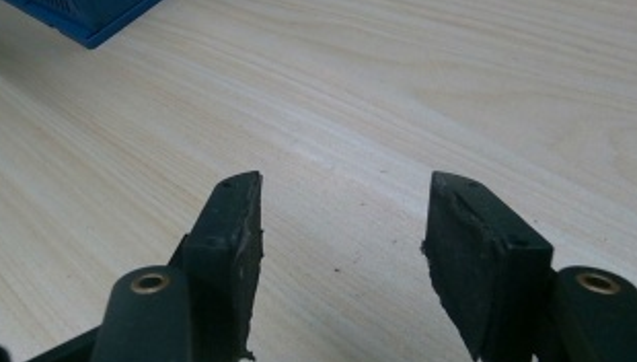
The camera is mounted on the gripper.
(1) Depth order question: does the spot at (x=161, y=29) come after the spot at (x=87, y=354) going away from the camera?
Solution: yep
(2) Depth order question: does the spot at (x=545, y=151) come after the spot at (x=457, y=356) going away from the camera?
Solution: yep
(3) Depth order question: does the spot at (x=290, y=35) come after the spot at (x=212, y=227) going away from the camera?
Solution: yep
(4) Let me check the distance from the spot at (x=212, y=227) to the spot at (x=290, y=35). Use centimeters. Round it. Just the number.
Solution: 18
(5) the depth at the spot at (x=140, y=124)? Use centimeters. Round it. Just the number.
Solution: 21
